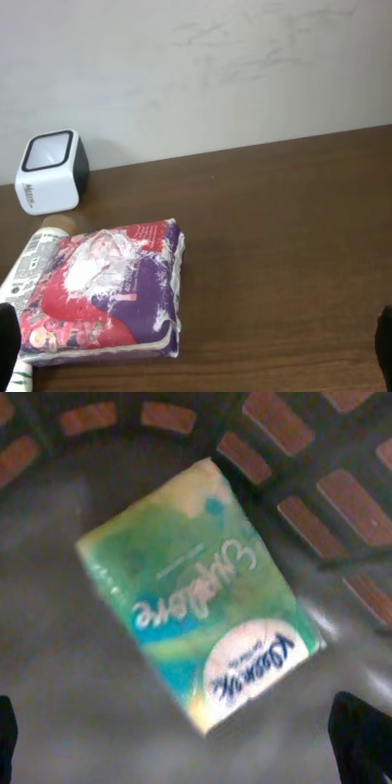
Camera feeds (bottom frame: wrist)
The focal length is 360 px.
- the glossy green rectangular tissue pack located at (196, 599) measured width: 5.0 centimeters
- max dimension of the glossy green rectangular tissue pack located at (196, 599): 7.1 centimeters
